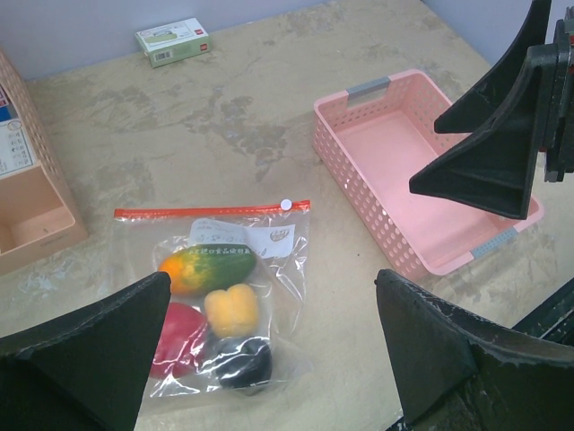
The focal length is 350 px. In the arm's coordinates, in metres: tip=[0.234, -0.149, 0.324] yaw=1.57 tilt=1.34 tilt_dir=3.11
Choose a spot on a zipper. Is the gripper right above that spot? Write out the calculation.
Zipper: pixel (156, 213)
Where the gripper would land: (254, 357)
Gap right in the picture ≈ -0.143 m
Gap up in the picture ≈ 0.191 m
Picture right, in the arm's axes = (cos(yaw), sin(yaw)) = (cos(1.57), sin(1.57)) = (0.001, 1.000)
Picture up, in the arm's axes = (-sin(yaw), cos(yaw)) = (-1.000, 0.001)
Move = gap right * picture right + gap up * picture up = -0.143 * (0.001, 1.000) + 0.191 * (-1.000, 0.001) = (-0.191, -0.143) m
New position = tip + move = (0.234, -0.149) + (-0.191, -0.143) = (0.043, -0.292) m
Length of the move = sqrt((-0.191)^2 + (-0.143)^2) = 0.239 m
Lined up (within 0.02 m)? 0.239 >= 0.02, so no
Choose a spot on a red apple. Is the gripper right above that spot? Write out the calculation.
Red apple: pixel (178, 356)
Where the gripper would land: (254, 357)
Gap right in the picture ≈ -0.078 m
Gap up in the picture ≈ -0.002 m
Picture right, in the arm's axes = (cos(yaw), sin(yaw)) = (cos(1.57), sin(1.57)) = (0.001, 1.000)
Picture up, in the arm's axes = (-sin(yaw), cos(yaw)) = (-1.000, 0.001)
Move = gap right * picture right + gap up * picture up = -0.078 * (0.001, 1.000) + (-0.002) * (-1.000, 0.001) = (0.002, -0.078) m
New position = tip + move = (0.234, -0.149) + (0.002, -0.078) = (0.236, -0.227) m
Length of the move = sqrt(0.002^2 + (-0.078)^2) = 0.078 m
Lined up (within 0.02 m)? 0.078 >= 0.02, so no
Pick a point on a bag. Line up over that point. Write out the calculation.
Bag: pixel (234, 262)
Where the gripper would land: (254, 357)
Gap right in the picture ≈ -0.028 m
Gap up in the picture ≈ 0.102 m
Picture right, in the arm's axes = (cos(yaw), sin(yaw)) = (cos(1.57), sin(1.57)) = (0.001, 1.000)
Picture up, in the arm's axes = (-sin(yaw), cos(yaw)) = (-1.000, 0.001)
Move = gap right * picture right + gap up * picture up = -0.028 * (0.001, 1.000) + 0.102 * (-1.000, 0.001) = (-0.102, -0.028) m
New position = tip + move = (0.234, -0.149) + (-0.102, -0.028) = (0.132, -0.177) m
Length of the move = sqrt((-0.102)^2 + (-0.028)^2) = 0.106 m
Lined up already (within 0.02 m)? 0.106 >= 0.02, so no
